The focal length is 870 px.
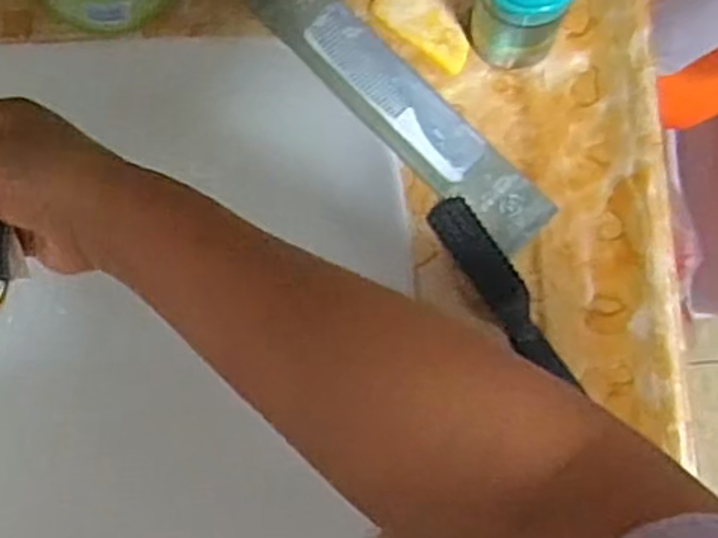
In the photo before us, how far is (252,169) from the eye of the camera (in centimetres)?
55.2

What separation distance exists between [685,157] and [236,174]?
0.845 m

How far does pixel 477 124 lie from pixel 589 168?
0.222ft

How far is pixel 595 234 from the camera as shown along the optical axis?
50.9 cm

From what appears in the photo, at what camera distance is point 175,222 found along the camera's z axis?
1.196 ft

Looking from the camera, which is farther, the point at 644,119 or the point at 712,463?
the point at 712,463

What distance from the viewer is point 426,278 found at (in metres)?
0.511

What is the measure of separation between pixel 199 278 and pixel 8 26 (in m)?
0.217

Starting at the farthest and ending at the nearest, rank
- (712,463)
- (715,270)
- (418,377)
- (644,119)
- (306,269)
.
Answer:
(712,463)
(715,270)
(644,119)
(306,269)
(418,377)

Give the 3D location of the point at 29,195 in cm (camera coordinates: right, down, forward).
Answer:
(-14.7, -3.3, 37.3)

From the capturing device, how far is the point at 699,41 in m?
0.654

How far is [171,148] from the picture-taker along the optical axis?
1.837ft

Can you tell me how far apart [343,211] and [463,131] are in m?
0.086

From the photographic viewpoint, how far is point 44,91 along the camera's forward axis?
0.538 metres

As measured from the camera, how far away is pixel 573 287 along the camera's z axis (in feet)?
1.684

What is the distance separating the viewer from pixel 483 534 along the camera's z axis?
298 millimetres

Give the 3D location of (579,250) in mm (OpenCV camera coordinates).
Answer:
(125, -11, 511)

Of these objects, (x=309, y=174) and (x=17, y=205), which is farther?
(x=309, y=174)

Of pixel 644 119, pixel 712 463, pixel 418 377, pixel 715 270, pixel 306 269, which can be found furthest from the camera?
pixel 712 463

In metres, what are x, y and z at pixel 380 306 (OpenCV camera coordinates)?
(0.008, 0.014, 0.332)

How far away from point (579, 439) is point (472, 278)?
223 millimetres

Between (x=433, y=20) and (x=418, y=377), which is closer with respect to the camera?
(x=418, y=377)

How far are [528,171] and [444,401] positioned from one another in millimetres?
246
